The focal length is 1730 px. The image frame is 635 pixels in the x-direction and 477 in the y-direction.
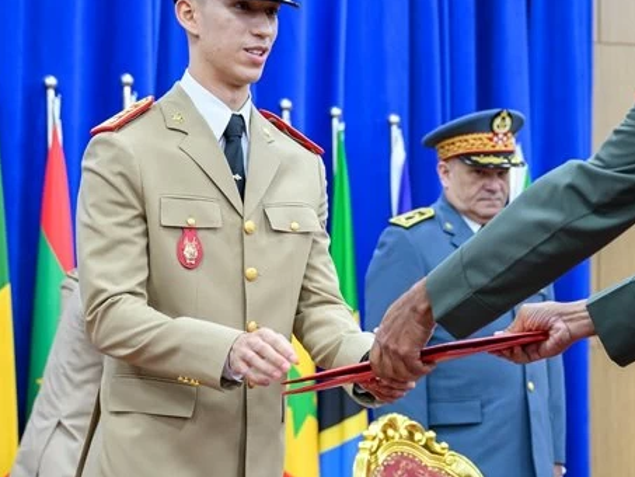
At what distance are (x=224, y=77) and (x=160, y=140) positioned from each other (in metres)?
0.17

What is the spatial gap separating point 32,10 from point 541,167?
2284mm

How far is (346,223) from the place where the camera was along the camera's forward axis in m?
5.83

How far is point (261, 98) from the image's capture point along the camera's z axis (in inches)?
230

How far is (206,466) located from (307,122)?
331 centimetres

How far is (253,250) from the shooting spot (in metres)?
2.86

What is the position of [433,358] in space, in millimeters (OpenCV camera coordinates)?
(168, 173, 2488)

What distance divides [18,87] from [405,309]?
297 centimetres

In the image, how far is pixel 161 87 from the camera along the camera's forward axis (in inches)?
220

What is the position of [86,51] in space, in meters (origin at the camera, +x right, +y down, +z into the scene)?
(-0.71, -0.57, 5.35)

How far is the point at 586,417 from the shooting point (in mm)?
6586

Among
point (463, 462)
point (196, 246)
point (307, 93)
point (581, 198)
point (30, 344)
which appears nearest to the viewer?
point (581, 198)

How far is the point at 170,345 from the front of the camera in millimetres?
2647

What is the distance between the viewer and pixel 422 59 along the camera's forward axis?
251 inches

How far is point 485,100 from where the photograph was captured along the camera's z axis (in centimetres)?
671

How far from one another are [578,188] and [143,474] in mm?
924

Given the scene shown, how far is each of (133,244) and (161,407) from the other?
0.26 meters

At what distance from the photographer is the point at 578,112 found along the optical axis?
669cm

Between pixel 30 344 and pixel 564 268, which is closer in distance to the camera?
pixel 564 268

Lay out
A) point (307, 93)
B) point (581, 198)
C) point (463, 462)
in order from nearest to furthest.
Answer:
1. point (581, 198)
2. point (463, 462)
3. point (307, 93)

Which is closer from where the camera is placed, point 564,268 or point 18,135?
point 564,268

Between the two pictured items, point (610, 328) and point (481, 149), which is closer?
point (610, 328)

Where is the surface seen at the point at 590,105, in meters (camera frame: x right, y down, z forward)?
(1.08, -0.52, 6.80)
